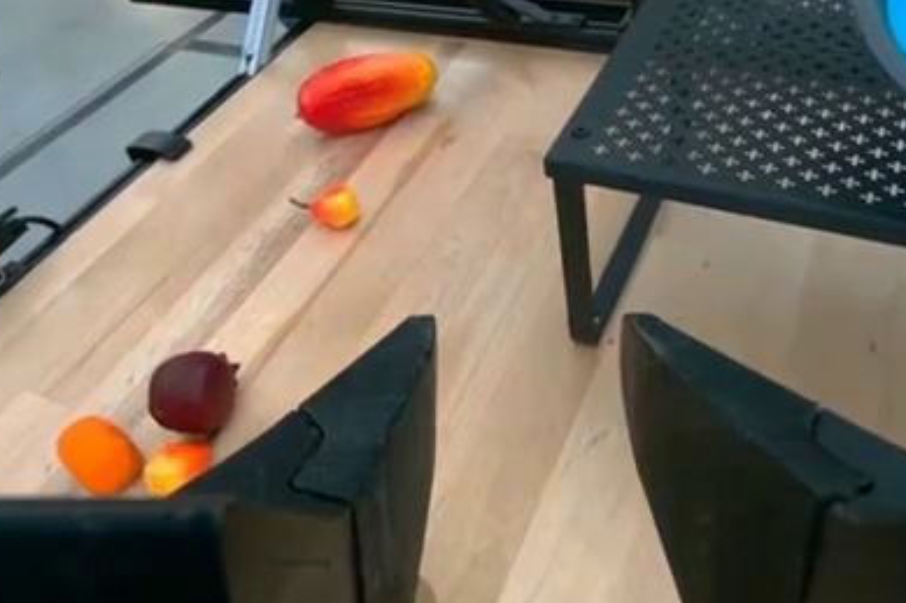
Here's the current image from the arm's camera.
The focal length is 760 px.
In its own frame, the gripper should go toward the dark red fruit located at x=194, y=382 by 6.3 inches left and 7.1 inches down.
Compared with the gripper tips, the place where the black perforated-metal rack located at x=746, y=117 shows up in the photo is higher.
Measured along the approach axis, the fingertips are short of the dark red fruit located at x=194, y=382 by 10.6 inches.
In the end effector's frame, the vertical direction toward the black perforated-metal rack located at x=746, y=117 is down.
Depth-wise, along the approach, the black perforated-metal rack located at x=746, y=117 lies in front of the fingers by 10.8 inches.
